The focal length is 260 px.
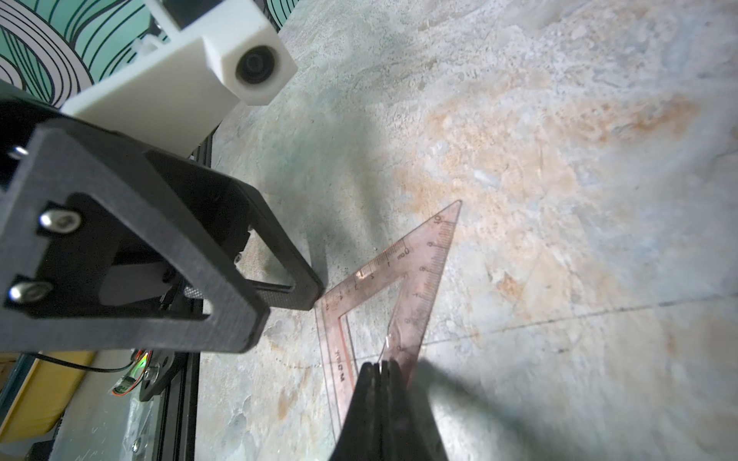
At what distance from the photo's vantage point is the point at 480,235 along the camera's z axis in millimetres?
96

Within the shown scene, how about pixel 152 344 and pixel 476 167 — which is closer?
pixel 152 344

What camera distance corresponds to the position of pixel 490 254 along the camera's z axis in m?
0.091

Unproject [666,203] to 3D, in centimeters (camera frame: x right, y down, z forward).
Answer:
(7.5, -0.6, 6.7)

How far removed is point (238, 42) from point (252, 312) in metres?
0.092

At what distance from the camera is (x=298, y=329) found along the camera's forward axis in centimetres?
14.5

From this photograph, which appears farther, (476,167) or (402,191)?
(402,191)

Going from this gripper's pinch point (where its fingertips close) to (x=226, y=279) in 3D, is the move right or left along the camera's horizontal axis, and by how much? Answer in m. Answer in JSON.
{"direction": "left", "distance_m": 0.048}

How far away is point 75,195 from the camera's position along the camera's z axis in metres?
0.083

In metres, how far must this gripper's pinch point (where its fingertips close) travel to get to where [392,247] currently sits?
0.050

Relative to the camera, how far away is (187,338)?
8.3 centimetres

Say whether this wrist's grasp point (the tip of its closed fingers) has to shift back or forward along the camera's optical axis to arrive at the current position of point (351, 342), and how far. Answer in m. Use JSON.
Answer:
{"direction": "forward", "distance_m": 0.024}

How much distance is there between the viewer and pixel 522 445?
70mm

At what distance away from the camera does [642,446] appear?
0.058 meters

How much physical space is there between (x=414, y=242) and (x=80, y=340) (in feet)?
0.390

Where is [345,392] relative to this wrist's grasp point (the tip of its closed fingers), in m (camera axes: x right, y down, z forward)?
(-0.014, 0.016, 0.017)

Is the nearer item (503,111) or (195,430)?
(503,111)

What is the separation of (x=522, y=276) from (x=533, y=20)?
0.344 feet

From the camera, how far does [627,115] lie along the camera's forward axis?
0.079 metres

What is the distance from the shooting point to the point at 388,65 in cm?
17.3

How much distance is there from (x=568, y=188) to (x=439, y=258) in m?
0.048

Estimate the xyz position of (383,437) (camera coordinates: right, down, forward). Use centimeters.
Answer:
(0.2, 5.1, 6.7)

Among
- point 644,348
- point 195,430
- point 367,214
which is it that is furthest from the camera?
point 195,430

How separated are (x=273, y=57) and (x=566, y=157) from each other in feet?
0.378

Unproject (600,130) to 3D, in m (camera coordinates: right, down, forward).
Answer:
(0.071, -0.029, 0.082)

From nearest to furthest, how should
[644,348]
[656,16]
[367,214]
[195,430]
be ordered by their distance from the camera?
[644,348] → [656,16] → [367,214] → [195,430]
